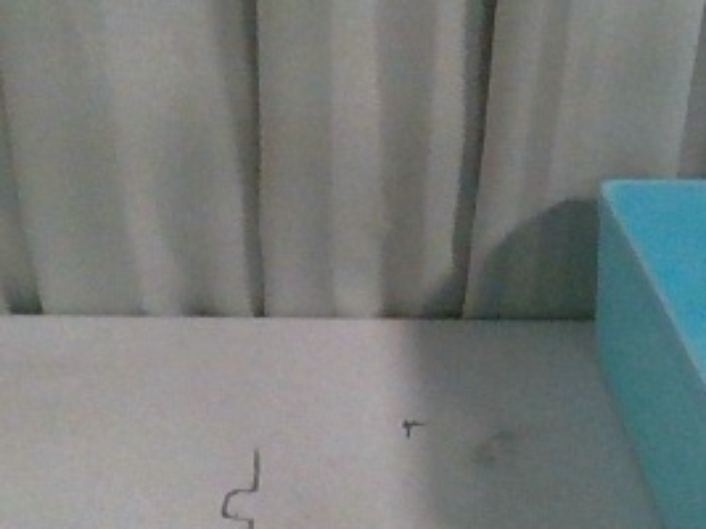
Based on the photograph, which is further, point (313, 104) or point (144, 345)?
point (144, 345)

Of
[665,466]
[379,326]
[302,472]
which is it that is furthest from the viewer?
[379,326]

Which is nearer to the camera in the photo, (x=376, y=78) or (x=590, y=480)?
(x=590, y=480)

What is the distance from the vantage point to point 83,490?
19.84 inches

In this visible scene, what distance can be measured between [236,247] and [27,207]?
0.389 ft

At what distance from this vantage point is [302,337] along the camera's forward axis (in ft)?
2.044

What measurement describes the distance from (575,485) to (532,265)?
0.153 metres

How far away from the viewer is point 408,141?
577mm

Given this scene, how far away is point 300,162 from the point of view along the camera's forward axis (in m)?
0.581

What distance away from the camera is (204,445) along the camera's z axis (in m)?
0.534

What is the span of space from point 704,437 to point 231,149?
30.1cm

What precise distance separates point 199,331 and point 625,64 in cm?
28.4

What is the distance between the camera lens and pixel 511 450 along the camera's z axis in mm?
528

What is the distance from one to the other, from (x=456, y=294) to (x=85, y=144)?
0.749ft

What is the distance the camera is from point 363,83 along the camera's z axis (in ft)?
1.819

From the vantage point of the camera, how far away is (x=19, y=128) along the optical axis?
571mm

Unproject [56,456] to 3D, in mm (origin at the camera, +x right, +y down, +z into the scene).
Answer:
(-148, 96, 526)

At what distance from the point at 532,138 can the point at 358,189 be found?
0.325ft

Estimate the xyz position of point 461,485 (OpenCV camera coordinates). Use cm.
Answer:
(5.3, 10.7, 50.6)

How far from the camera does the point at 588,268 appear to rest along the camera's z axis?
617 mm

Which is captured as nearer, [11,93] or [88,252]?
[11,93]

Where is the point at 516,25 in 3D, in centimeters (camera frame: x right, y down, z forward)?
(8.2, -11.9, 53.2)

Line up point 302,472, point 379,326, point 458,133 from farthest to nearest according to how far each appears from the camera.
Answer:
point 379,326
point 458,133
point 302,472
